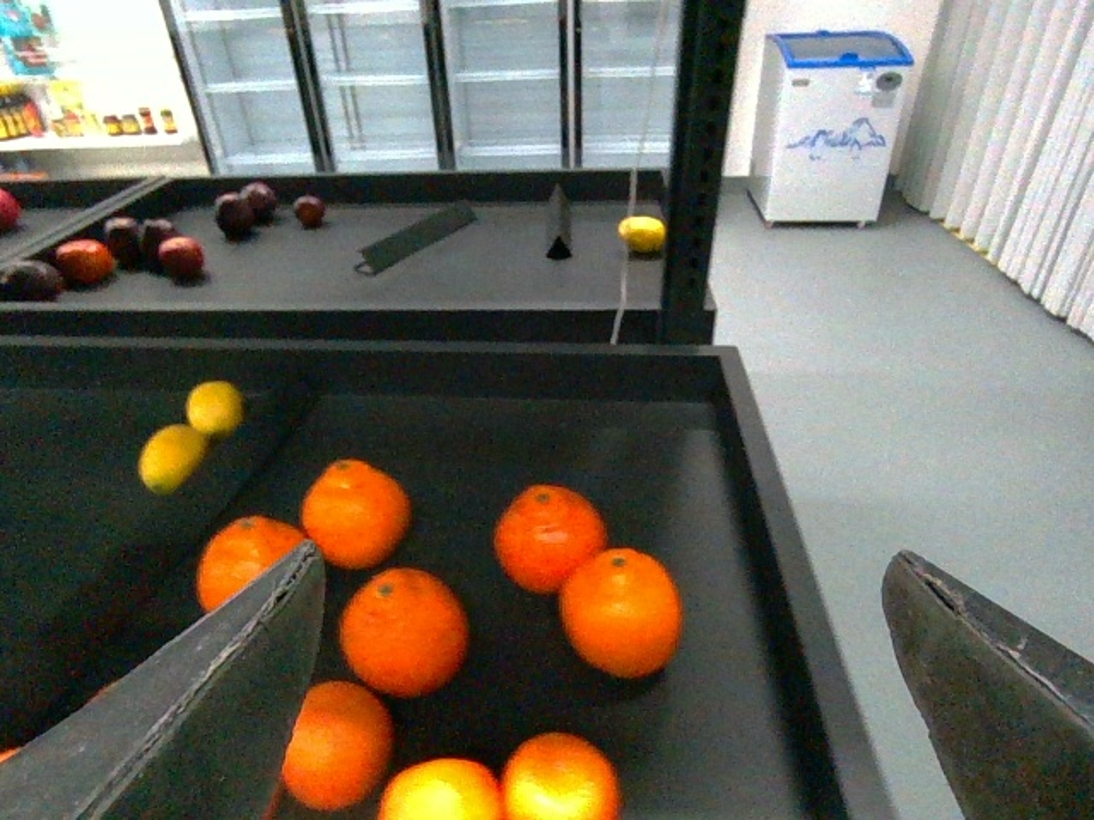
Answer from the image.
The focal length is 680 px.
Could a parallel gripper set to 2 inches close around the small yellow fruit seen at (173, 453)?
nope

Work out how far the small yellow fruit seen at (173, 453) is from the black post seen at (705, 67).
It's about 28.3 inches.

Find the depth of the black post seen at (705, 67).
Its depth is about 28.5 inches.

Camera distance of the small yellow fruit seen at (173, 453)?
Around 29.6 inches.

